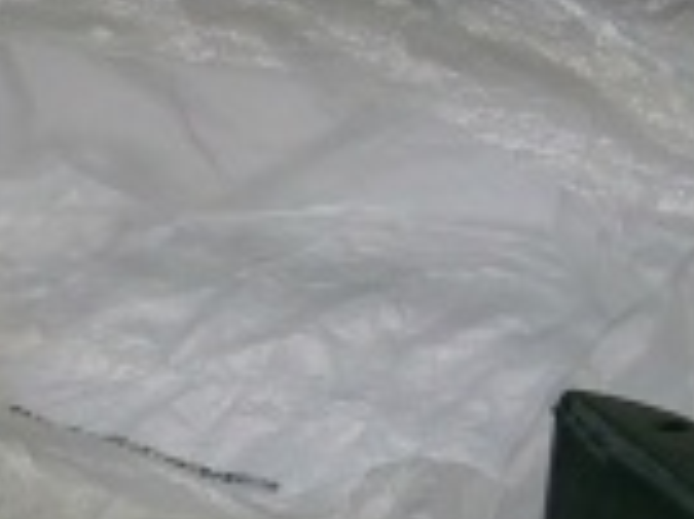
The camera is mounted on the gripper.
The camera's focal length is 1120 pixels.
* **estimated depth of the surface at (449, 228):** 38 cm
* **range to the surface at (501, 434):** 30 cm
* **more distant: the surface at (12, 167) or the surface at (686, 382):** The surface at (12, 167)
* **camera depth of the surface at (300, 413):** 31 cm
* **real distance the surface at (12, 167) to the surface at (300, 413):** 12 cm
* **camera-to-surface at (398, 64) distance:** 20 cm
